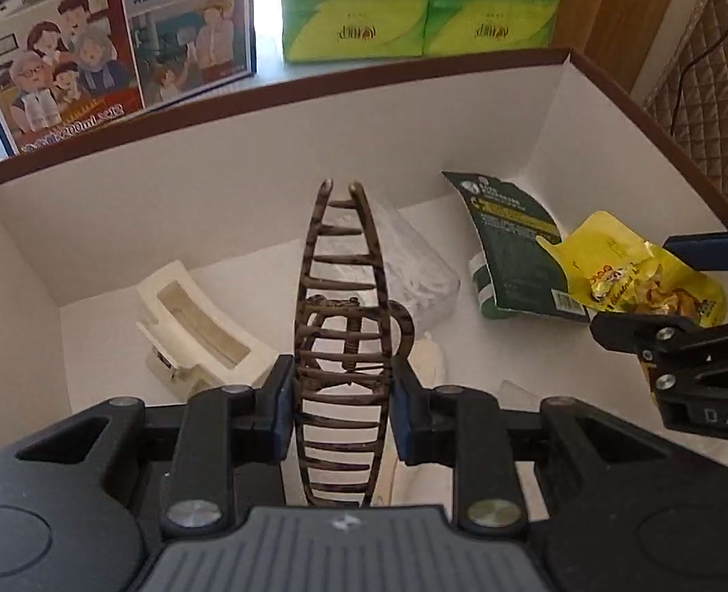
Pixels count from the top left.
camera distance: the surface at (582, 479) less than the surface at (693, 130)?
Yes.
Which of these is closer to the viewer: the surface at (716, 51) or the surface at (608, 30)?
The surface at (716, 51).
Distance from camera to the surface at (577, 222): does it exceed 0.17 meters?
Yes.
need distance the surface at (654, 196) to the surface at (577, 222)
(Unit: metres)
0.075 meters.
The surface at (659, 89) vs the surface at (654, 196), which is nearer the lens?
The surface at (654, 196).
